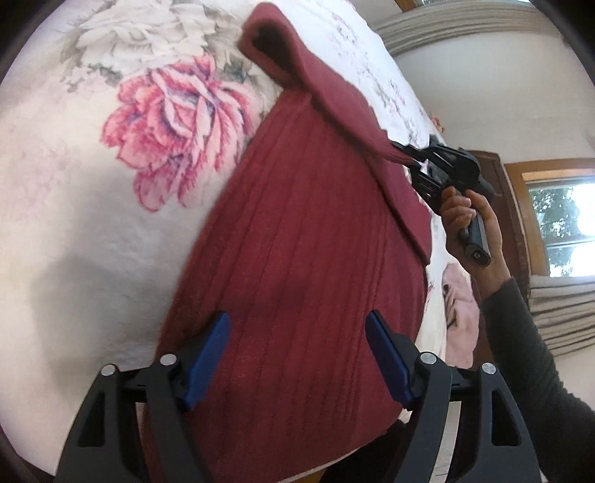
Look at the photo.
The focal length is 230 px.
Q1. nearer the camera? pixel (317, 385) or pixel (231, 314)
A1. pixel (231, 314)

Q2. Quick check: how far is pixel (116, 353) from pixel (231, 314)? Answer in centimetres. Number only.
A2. 6.9

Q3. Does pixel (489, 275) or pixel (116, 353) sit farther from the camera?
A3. pixel (489, 275)

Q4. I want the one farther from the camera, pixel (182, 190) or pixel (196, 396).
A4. pixel (182, 190)

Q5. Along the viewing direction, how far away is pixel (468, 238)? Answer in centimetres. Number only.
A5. 24.3

